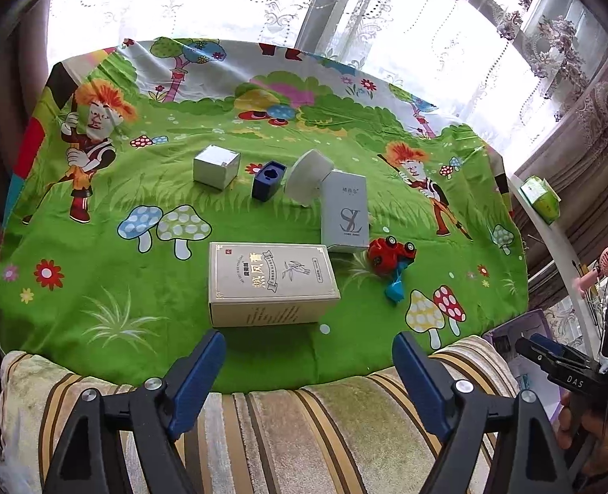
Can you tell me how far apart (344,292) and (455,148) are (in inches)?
18.97

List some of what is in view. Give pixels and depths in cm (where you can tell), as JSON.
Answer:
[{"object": "pink fan", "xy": [606, 264]}, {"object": "tall grey box", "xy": [345, 211], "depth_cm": 25.5}, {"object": "beige carton", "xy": [271, 284], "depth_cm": 17.5}, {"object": "red toy car", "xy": [389, 254], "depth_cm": 26.8}, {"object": "green cartoon cloth", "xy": [108, 268], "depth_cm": 17.9}, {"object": "white lid", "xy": [308, 177], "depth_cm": 29.0}]

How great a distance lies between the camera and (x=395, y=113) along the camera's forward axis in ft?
1.783

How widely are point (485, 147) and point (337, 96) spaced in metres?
0.371

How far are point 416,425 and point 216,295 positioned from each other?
0.161m

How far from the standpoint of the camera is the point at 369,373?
20.6cm

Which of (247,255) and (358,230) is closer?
(247,255)

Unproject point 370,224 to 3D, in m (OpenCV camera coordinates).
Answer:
(0.089, -0.030, 0.329)

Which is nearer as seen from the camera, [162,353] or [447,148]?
[162,353]

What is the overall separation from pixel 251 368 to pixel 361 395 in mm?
88

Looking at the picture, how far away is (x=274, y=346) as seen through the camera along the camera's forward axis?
198 mm

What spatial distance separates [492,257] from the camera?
0.387 meters

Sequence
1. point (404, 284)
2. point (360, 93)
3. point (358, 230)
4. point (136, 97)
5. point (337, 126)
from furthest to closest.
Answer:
point (360, 93) > point (337, 126) > point (136, 97) > point (404, 284) > point (358, 230)

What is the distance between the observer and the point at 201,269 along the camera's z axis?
8.62 inches

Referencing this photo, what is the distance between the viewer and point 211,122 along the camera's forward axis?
383 mm

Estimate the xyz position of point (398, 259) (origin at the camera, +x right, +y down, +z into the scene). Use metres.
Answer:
(0.107, 0.014, 0.273)

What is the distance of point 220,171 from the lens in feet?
0.879

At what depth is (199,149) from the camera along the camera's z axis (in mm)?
328
